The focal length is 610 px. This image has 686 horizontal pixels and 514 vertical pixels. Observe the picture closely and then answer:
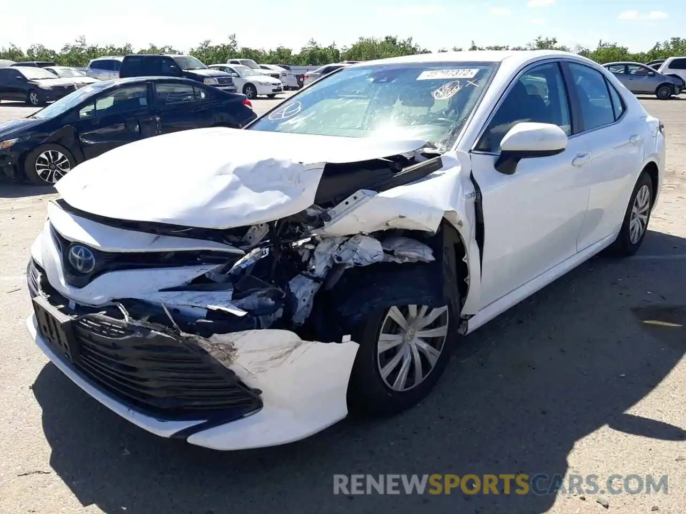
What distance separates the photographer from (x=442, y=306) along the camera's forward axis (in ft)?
9.70

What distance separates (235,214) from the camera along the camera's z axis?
2.53m

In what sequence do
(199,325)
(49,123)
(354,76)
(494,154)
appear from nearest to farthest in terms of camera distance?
(199,325), (494,154), (354,76), (49,123)

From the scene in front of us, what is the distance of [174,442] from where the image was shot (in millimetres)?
2879

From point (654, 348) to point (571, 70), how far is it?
198cm

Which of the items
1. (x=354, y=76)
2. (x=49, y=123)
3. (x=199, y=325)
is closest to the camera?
(x=199, y=325)

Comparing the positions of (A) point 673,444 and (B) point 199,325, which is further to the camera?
(A) point 673,444

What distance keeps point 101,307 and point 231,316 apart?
58 centimetres

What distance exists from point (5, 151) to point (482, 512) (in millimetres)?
8441

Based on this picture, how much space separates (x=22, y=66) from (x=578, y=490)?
94.1 ft

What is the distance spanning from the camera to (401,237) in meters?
2.99

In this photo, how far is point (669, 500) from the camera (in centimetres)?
254

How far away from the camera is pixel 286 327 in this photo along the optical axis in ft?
8.25

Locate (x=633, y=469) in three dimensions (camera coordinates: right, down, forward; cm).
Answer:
(129, 94, 272)

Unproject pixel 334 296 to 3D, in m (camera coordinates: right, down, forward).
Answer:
(-0.04, 0.17, 2.64)

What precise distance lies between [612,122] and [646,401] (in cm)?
226

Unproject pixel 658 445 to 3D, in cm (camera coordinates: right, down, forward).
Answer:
(149, 89, 290)

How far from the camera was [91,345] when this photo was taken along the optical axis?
2559mm

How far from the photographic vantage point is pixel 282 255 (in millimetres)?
2727

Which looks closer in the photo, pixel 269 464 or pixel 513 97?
pixel 269 464

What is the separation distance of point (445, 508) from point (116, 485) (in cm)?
137

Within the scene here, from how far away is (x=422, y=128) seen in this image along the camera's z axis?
3.54 m

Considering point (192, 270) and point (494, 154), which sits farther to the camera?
point (494, 154)
